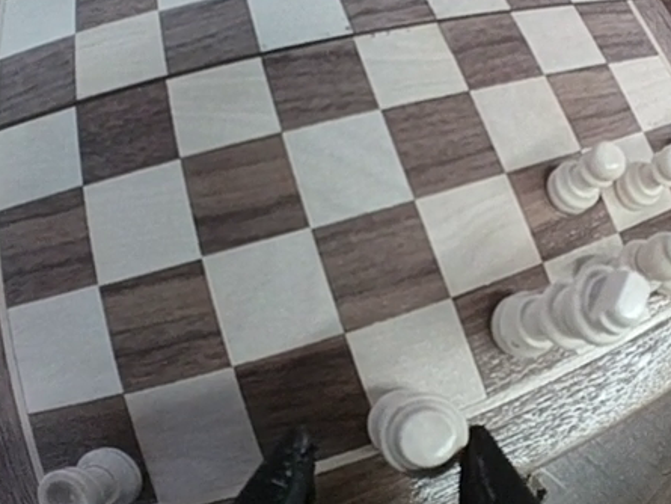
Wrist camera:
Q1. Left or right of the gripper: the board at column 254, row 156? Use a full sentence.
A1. To line up with the board at column 254, row 156, the gripper must shift left.

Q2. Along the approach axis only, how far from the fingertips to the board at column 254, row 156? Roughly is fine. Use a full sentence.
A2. The approach depth from the fingertips to the board at column 254, row 156 is about 3 in.

